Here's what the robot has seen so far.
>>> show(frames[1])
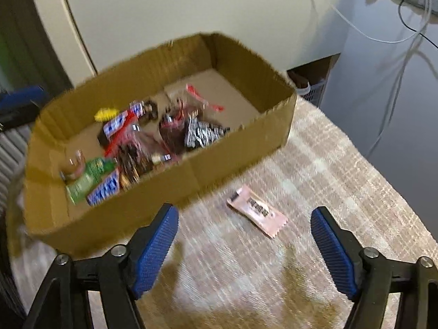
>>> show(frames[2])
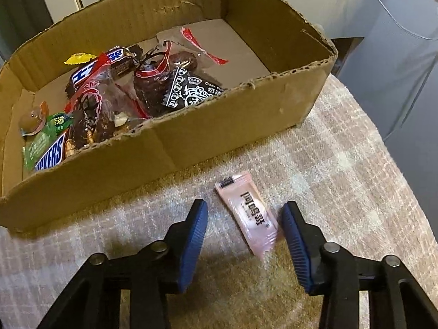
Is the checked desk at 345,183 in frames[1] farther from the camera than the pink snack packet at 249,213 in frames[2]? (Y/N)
Y.
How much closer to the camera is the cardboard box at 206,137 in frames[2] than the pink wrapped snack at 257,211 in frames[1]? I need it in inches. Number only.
2.6
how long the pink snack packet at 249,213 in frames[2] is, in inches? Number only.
2.0
